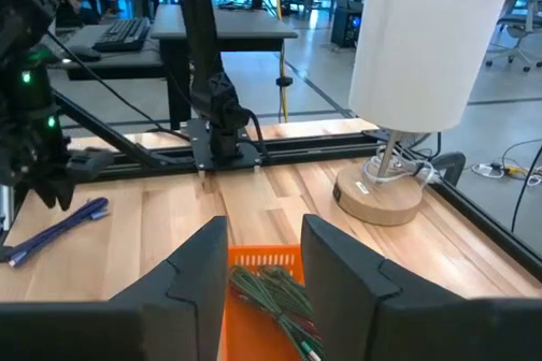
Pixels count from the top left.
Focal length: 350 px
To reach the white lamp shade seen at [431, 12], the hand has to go right.
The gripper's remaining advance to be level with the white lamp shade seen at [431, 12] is 33.3 centimeters.
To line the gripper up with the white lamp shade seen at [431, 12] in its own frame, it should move 21.2 centimeters to the right and 8.5 centimeters up.
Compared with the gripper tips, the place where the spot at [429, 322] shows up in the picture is lower.
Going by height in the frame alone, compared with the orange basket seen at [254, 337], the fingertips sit higher.
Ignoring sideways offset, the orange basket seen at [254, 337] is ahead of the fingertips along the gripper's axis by 19.8 centimeters.
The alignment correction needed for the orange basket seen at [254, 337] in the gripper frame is 1.1 centimeters to the right and 25.4 centimeters down.
